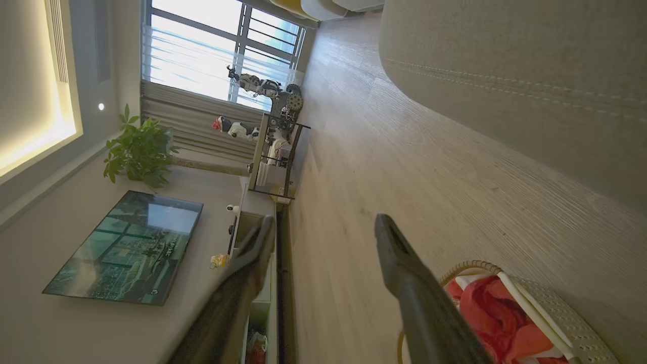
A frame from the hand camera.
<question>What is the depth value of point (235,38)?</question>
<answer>3.40 m</answer>
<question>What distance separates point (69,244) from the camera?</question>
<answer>2.21 m</answer>
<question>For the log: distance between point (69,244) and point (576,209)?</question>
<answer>3.32 m</answer>
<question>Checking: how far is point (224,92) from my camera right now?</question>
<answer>3.64 m</answer>
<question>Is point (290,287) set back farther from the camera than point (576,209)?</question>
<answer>yes</answer>
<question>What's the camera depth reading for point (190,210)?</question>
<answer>2.70 m</answer>
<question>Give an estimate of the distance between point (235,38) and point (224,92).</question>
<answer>0.74 m</answer>
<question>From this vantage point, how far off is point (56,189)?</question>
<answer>2.68 m</answer>
